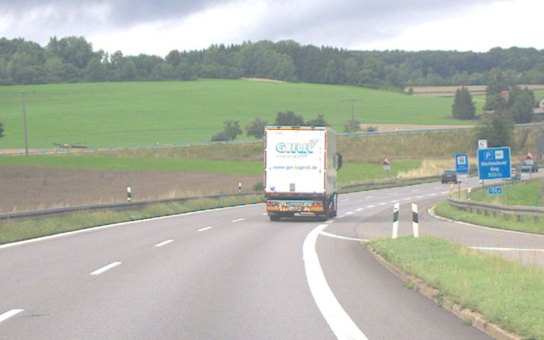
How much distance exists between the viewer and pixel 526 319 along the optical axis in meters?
22.9

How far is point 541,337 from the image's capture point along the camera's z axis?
70.6ft

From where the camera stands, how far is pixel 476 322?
25.8 meters

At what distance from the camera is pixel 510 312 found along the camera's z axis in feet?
78.8

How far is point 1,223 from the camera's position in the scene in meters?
57.7

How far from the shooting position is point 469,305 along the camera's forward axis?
2769cm

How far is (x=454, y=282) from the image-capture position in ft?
105
